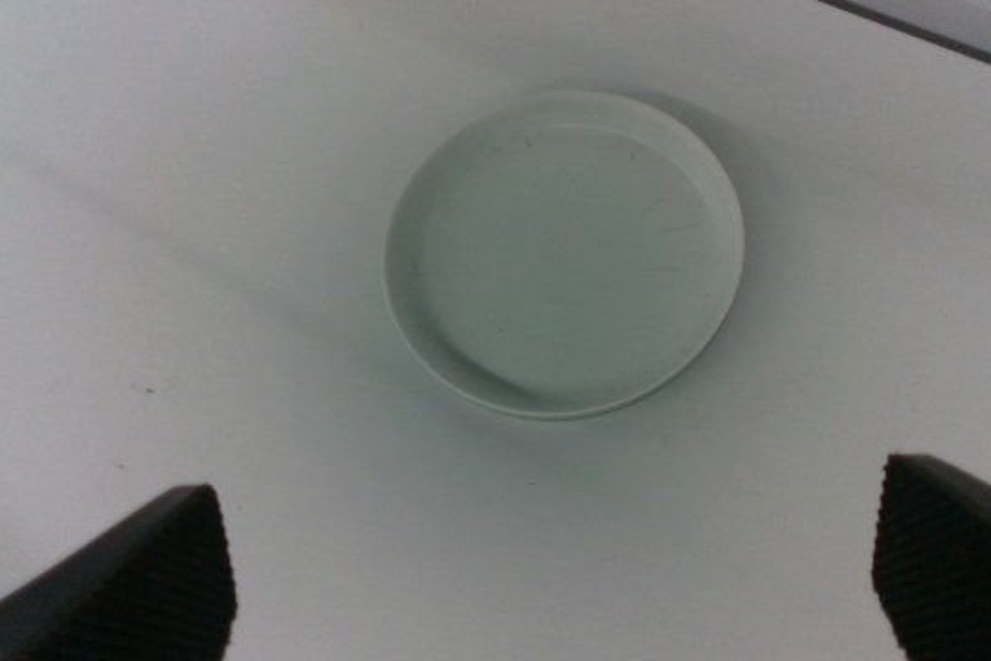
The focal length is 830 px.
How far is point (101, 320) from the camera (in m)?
0.47
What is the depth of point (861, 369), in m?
0.40
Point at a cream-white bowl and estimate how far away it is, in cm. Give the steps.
Position in the image: (562, 248)
Endpoints: (405, 337), (728, 175)
Size in pixels = sqrt((728 - 405)^2 + (337 - 175)^2) = 361 px
True size ≈ 18.8 cm
Distance = focal length * true size / size in pixels = 830 * 18.8 / 361 = 43.2 cm
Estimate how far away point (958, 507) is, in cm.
9.8
